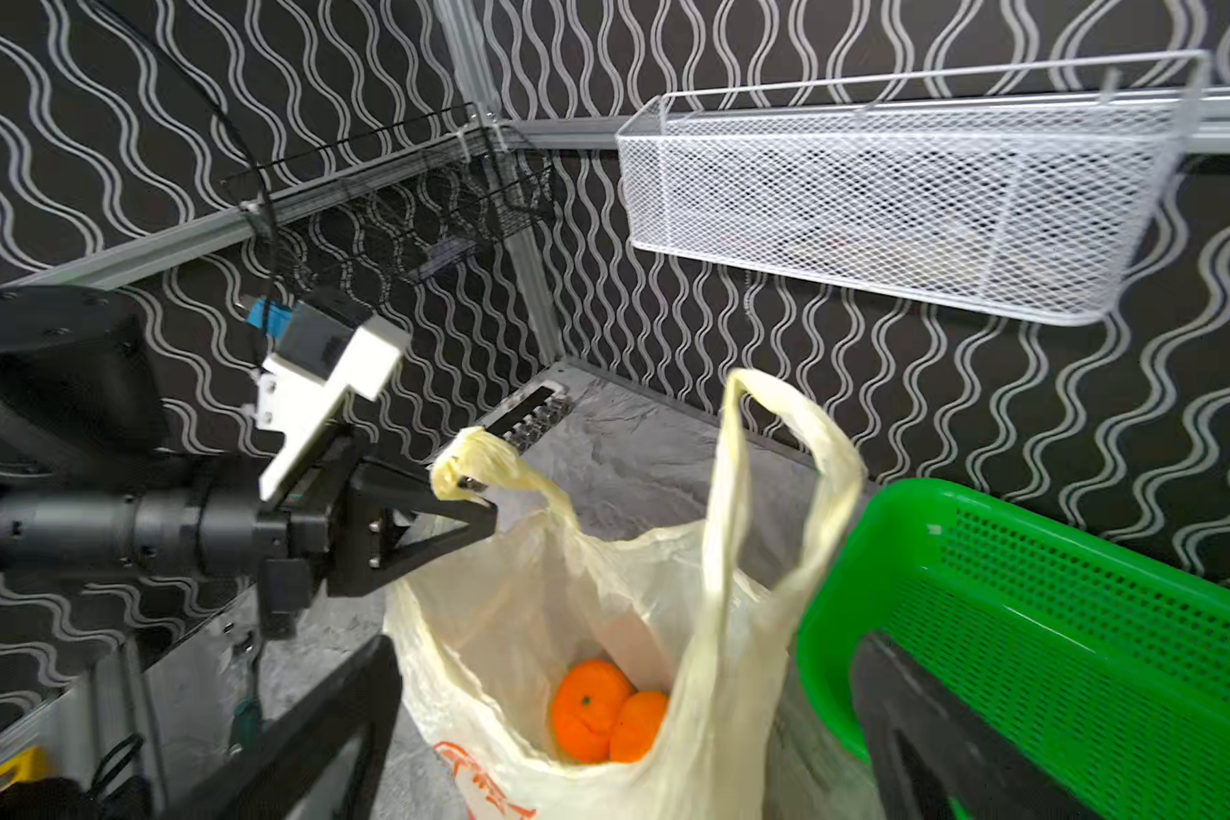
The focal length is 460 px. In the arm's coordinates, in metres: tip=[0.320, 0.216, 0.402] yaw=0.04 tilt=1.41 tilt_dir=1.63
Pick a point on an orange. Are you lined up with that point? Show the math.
Orange: at (593, 693)
Where the gripper would land, going straight down: below the image
Gap right in the image ≈ -0.079 m
Gap up in the image ≈ 0.140 m
Image right, in the arm's axes = (cos(yaw), sin(yaw)) = (cos(0.04), sin(0.04)) = (0.999, 0.040)
Image up, in the arm's axes = (-sin(yaw), cos(yaw)) = (-0.040, 0.999)
Move = gap right · image right + gap up · image up = -0.079 · (0.999, 0.040) + 0.140 · (-0.040, 0.999) = (-0.085, 0.137) m
Target = tip + move = (0.320, 0.216) + (-0.085, 0.137) = (0.235, 0.353) m
Length of the move = √((-0.085)² + 0.137²) = 0.161 m
Lined up (within 0.02 m)? 0.161 ≥ 0.02, so no
